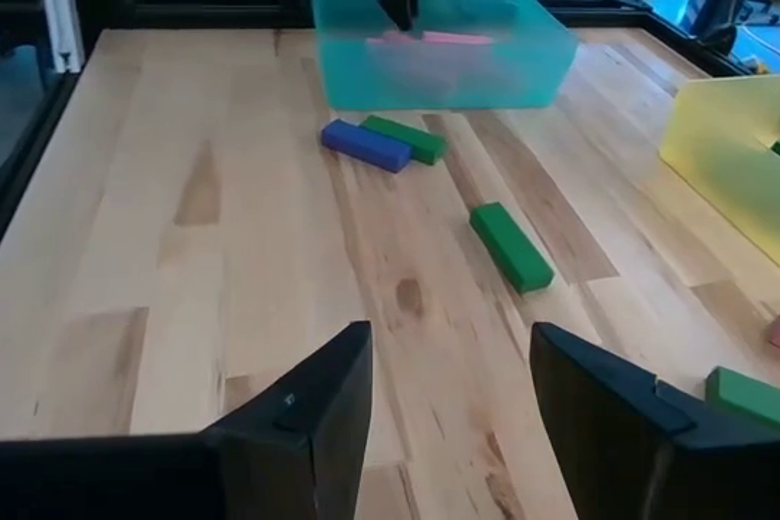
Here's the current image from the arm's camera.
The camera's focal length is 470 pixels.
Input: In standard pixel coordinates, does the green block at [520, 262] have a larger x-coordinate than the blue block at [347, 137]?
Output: yes
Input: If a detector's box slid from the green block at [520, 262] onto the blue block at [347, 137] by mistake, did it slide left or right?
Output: left
